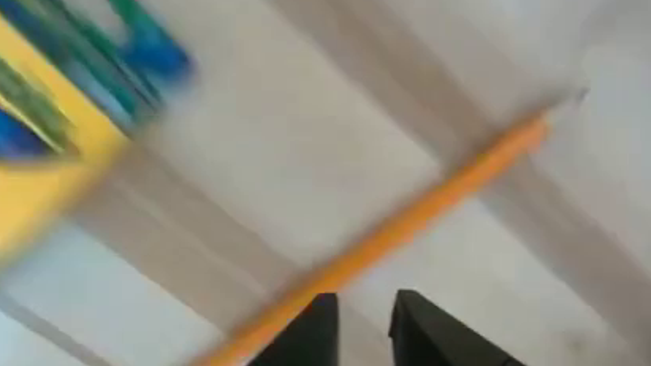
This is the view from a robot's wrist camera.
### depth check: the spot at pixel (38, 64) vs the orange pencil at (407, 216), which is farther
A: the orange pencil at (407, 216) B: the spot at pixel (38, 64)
A

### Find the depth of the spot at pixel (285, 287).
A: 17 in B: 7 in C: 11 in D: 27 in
B

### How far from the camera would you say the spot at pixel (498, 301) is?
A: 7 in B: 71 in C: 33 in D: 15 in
A

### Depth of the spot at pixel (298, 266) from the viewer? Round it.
7 in

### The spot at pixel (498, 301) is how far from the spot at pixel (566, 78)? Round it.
3 in

